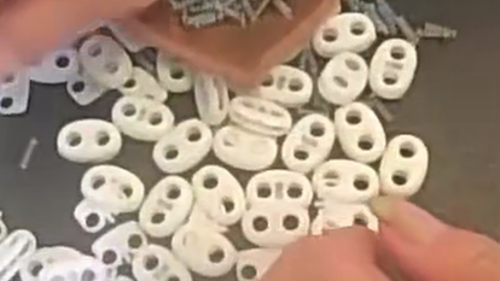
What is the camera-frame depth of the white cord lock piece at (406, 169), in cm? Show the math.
Edge pixels: (404, 134), (404, 198)
Actual span across the view ≈ 2.2 cm
Apparent span = 198 − 134 = 64 px
Focal length ≈ 890 px
Distance from the camera = focal length × actual span ÷ apparent span = 890 × 2.2 ÷ 64 = 30.6 cm
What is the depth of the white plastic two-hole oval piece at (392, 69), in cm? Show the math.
Edge pixels: (392, 38), (392, 100)
Actual span across the view ≈ 2.2 cm
Apparent span = 100 − 38 = 62 px
Distance from the camera = focal length × actual span ÷ apparent span = 890 × 2.2 ÷ 62 = 31.6 cm
